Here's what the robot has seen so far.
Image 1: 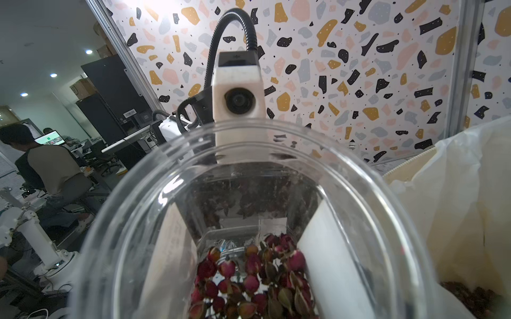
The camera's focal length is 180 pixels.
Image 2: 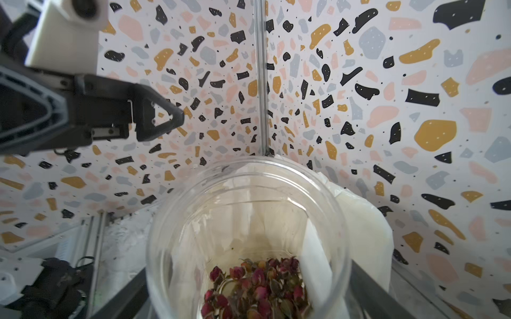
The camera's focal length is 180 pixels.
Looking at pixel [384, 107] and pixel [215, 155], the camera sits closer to pixel [384, 107].
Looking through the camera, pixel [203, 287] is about 11.2 cm away.
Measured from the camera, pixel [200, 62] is 64.1 cm away.
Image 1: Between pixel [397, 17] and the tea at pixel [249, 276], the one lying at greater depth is pixel [397, 17].
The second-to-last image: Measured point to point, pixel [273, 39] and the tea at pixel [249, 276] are 66.7 cm apart.
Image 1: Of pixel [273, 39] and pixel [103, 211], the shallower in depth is pixel [103, 211].
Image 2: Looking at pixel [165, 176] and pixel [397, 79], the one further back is pixel [165, 176].
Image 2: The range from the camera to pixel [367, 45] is 39.8 cm.
